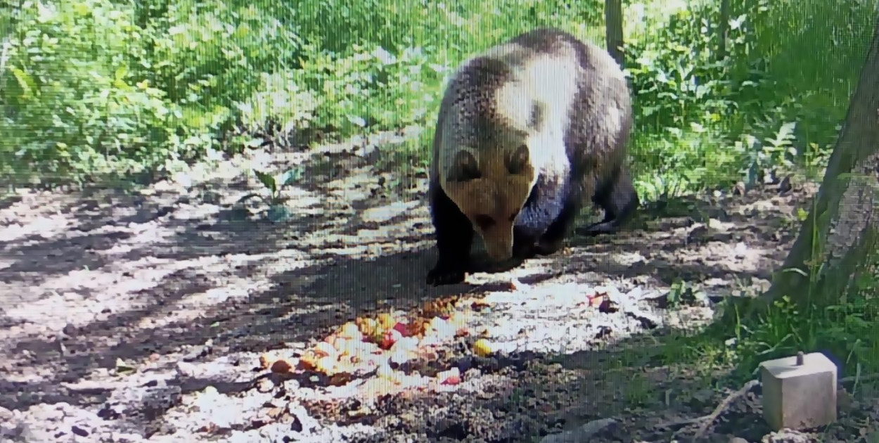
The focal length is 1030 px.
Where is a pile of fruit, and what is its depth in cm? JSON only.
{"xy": [387, 344], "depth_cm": 368.6}
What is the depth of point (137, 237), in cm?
352.8
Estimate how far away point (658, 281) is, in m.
3.866
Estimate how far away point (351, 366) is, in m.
3.643
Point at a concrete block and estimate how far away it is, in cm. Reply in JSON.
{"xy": [799, 391], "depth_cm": 374.8}
